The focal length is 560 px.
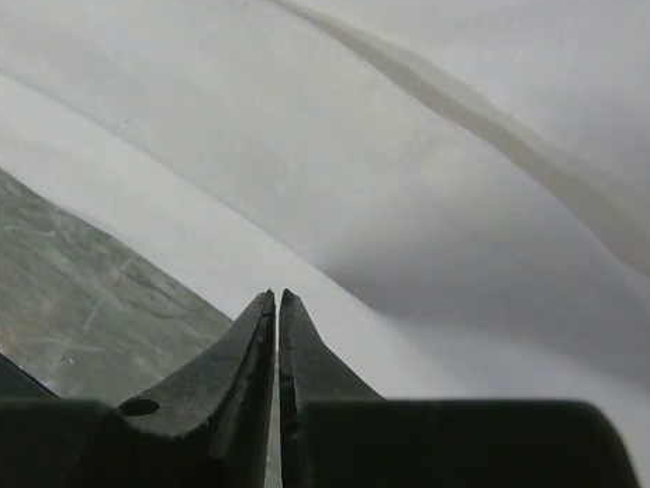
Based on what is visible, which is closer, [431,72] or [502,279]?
[431,72]

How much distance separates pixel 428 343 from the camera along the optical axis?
178 mm

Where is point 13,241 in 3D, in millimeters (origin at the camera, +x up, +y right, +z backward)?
(1, -162, -278)

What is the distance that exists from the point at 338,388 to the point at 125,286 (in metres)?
0.188

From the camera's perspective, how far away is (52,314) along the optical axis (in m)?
0.309

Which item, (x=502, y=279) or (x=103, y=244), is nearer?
(x=502, y=279)

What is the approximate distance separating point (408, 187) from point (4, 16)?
0.150 meters

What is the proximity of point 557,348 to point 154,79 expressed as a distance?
0.141m

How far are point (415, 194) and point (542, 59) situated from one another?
4.5 cm

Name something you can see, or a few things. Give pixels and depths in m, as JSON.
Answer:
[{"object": "white cloth", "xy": [398, 116], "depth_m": 0.134}]

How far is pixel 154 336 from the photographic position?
0.263m

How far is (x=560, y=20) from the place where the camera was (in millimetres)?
106

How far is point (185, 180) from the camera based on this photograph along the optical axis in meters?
0.185

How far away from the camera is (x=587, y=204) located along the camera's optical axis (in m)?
0.126

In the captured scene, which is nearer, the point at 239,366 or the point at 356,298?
the point at 239,366

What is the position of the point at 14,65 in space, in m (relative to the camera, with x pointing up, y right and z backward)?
(0.065, -0.113, -0.194)

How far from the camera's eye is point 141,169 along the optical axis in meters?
0.194

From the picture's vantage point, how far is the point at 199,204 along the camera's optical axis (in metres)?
0.190
